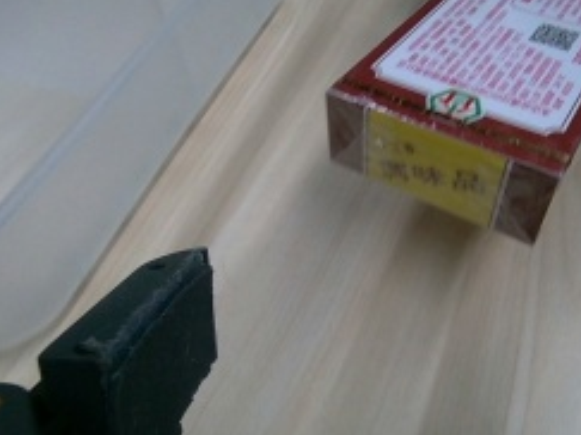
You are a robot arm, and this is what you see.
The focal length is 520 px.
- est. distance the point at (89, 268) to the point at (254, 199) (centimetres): 5.7
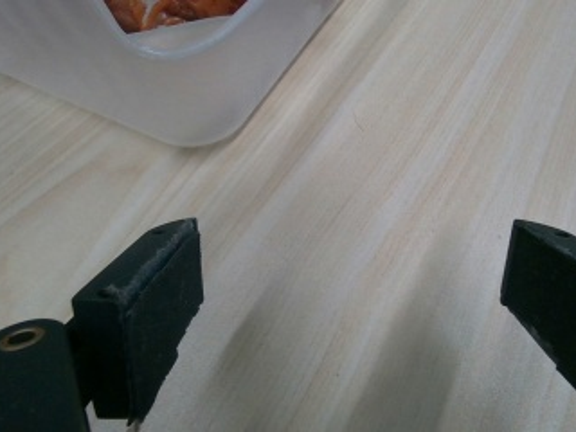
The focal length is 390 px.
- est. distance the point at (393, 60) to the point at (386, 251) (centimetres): 9.7
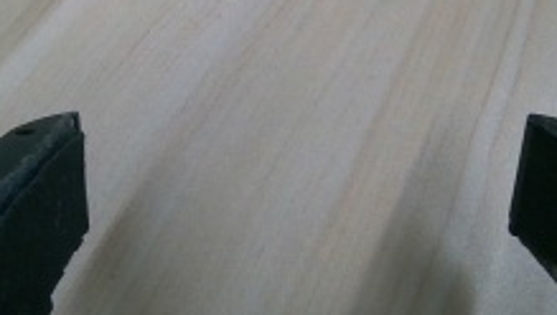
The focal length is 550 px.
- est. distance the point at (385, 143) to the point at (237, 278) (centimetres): 4.5
